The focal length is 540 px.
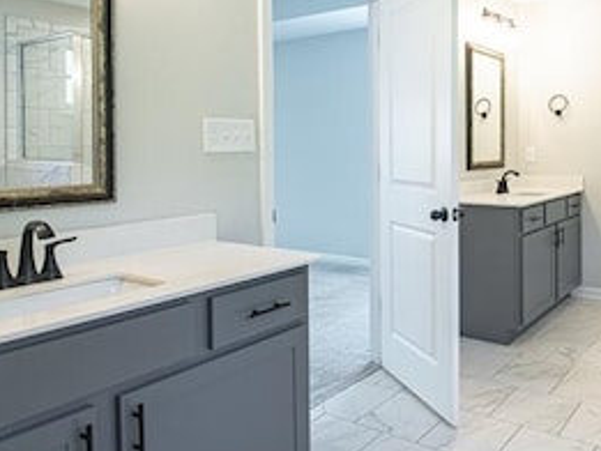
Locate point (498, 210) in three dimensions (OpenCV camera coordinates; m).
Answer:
(1.21, -0.08, 3.13)

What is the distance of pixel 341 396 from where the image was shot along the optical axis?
2860 millimetres

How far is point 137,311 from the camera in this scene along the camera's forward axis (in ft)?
5.02

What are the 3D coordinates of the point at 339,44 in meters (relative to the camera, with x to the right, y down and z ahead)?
(0.43, -1.85, 5.50)

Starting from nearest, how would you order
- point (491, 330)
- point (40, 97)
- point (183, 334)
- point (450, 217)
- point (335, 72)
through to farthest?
1. point (183, 334)
2. point (40, 97)
3. point (450, 217)
4. point (491, 330)
5. point (335, 72)

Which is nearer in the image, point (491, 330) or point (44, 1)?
point (44, 1)

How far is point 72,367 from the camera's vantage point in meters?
1.46

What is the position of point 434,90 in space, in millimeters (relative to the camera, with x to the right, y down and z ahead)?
(612, -616, 2372)

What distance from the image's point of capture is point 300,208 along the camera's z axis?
617cm

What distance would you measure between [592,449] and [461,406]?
67cm

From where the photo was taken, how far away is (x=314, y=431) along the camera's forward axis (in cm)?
259

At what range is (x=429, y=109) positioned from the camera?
242 cm

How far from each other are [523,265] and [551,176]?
1291mm

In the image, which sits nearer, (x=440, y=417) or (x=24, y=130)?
(x=24, y=130)

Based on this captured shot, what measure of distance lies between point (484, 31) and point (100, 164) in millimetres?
2795

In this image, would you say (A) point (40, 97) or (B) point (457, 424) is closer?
(A) point (40, 97)

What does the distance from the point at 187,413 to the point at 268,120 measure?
1.24m

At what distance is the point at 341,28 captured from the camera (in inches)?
208

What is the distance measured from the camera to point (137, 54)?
2.06 m

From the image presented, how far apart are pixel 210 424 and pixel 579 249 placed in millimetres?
3280

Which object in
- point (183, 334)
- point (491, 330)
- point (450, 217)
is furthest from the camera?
point (491, 330)

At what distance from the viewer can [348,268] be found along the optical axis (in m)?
5.75

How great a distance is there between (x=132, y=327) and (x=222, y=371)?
0.30 meters
